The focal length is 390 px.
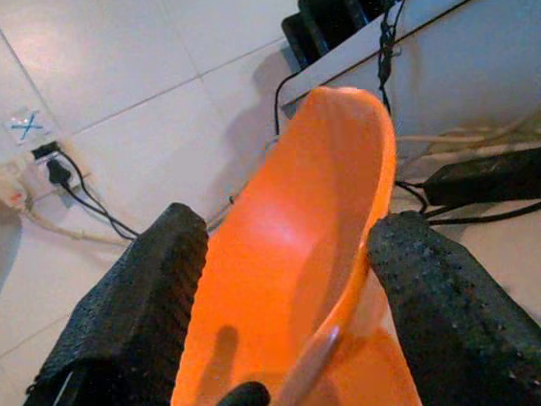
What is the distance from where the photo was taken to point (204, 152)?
0.754m

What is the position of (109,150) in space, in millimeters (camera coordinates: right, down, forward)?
(-294, -94, 685)

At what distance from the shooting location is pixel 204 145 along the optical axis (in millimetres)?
754

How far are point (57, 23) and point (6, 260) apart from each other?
422 mm

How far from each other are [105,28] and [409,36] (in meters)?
0.540

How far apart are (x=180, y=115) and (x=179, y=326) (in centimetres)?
71.0

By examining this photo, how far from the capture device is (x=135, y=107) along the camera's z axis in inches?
27.78

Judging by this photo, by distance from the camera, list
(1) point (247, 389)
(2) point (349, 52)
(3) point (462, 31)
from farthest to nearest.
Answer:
(2) point (349, 52), (3) point (462, 31), (1) point (247, 389)

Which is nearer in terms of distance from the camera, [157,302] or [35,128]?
[157,302]

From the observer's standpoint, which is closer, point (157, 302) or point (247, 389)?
point (157, 302)

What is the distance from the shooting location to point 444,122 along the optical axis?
1.564 feet

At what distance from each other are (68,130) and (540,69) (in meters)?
0.679

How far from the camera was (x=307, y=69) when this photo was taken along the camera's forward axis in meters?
0.655

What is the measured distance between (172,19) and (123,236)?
1.407 ft

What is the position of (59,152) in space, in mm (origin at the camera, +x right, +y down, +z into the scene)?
(-362, -86, 643)

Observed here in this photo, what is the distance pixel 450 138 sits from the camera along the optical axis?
467 mm

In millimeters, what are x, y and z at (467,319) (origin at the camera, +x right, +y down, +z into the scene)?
(32, 19, 63)

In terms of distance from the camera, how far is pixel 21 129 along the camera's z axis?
0.633 metres

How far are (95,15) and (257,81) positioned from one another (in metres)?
0.325

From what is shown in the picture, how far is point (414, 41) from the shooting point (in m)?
0.448

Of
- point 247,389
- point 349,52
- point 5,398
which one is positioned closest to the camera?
point 247,389

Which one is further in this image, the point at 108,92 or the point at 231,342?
the point at 108,92

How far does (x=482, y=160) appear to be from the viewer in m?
0.436
